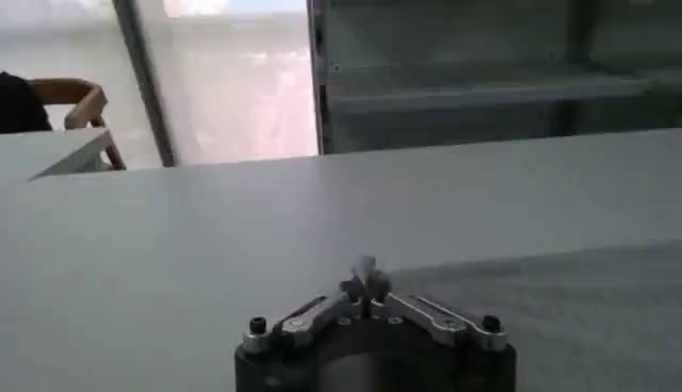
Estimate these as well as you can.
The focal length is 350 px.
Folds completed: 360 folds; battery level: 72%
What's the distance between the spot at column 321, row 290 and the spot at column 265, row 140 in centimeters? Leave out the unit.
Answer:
142.5
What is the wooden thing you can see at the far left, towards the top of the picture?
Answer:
It's a wooden chair, only partly in view.
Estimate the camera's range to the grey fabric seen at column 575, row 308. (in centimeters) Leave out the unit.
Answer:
20.5
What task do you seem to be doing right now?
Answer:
I may be about to handle the flat grey material in front of me, but the exact task isn't clear.
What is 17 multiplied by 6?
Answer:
102
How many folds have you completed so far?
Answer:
I have completed 360 folds.
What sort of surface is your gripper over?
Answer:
A pale, smooth tabletop
